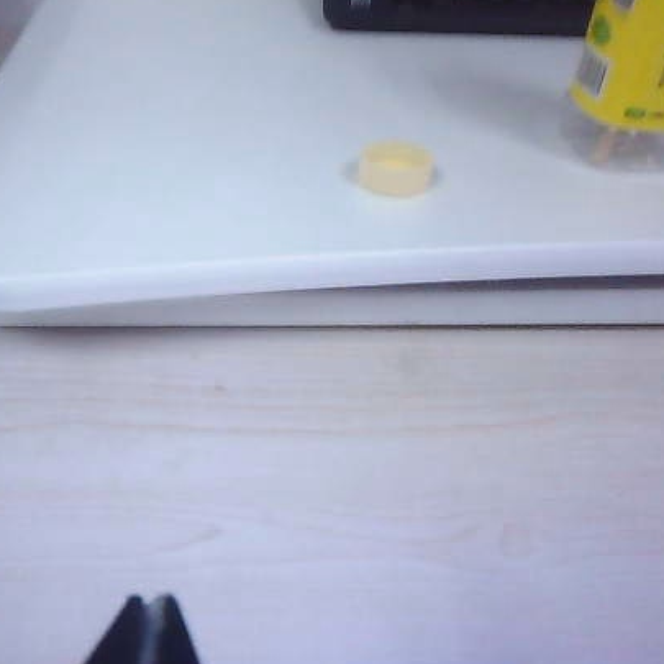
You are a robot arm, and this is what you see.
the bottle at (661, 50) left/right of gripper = right
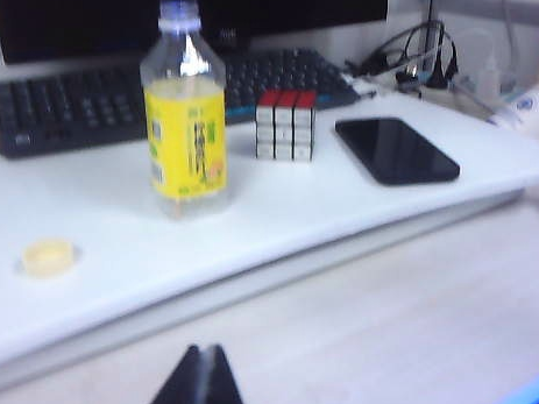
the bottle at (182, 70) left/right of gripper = left
